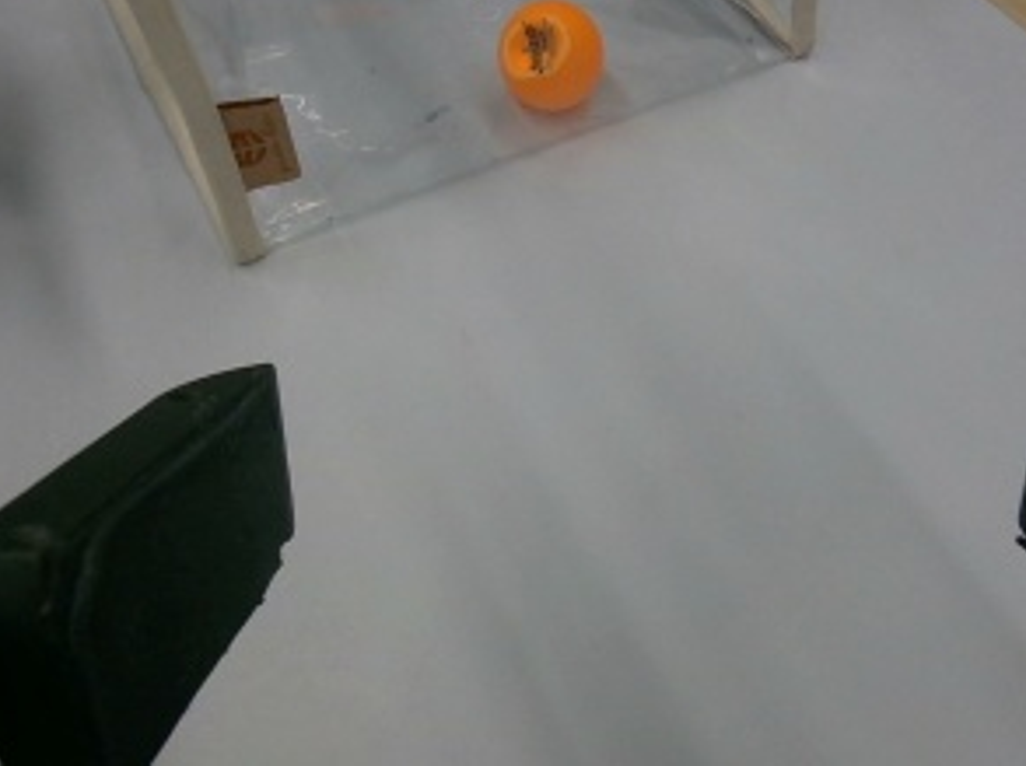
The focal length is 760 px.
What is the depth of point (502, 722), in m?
0.190
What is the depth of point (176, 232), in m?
0.262
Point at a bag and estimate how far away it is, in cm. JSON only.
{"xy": [376, 47], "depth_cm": 31.8}
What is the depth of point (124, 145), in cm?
28.2
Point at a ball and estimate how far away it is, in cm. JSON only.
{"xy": [551, 50], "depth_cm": 27.4}
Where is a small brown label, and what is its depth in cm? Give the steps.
Pixel: (257, 141)
Edges: (233, 148), (287, 132)
Size in pixels = sqrt((287 - 233)^2 + (148 - 132)^2) = 56 px
Real size ≈ 1.6 cm
Depth = focal length * real size / size in pixels = 760 * 1.6 / 56 = 21.7 cm
